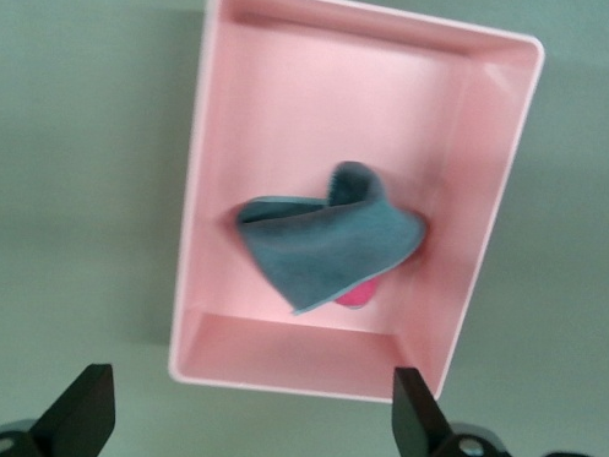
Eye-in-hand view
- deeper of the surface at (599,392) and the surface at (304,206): the surface at (599,392)
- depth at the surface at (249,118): 435mm
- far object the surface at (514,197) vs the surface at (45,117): the surface at (514,197)
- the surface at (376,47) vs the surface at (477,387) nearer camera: the surface at (376,47)
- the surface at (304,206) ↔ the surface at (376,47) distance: 162mm
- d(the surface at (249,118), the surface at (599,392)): 520mm
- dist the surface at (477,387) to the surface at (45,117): 541mm
